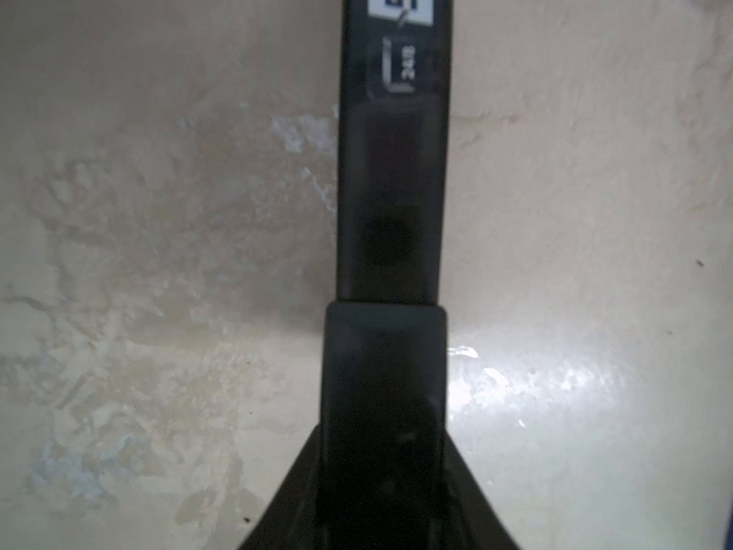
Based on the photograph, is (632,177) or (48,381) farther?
(48,381)

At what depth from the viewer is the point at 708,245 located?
0.101 meters

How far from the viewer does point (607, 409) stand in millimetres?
120

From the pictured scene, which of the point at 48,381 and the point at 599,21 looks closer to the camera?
the point at 599,21

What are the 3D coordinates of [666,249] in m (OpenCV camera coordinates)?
(0.105, -0.008, 0.103)

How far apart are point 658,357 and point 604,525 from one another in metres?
0.076

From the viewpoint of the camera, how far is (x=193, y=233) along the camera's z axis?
4.73 inches

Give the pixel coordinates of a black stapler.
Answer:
(391, 190)

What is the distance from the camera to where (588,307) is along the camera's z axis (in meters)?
0.111

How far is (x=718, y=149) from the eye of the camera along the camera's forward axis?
94 mm

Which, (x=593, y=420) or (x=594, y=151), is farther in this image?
(x=593, y=420)

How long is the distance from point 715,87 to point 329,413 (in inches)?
5.66

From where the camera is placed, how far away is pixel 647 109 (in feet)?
0.305

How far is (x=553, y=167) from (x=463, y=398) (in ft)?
0.289

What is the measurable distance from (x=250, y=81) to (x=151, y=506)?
18.8 centimetres

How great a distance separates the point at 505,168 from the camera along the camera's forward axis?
10.2 cm

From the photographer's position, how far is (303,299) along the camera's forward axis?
0.400ft

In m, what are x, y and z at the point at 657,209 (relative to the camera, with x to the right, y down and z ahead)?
(0.099, -0.021, 0.100)
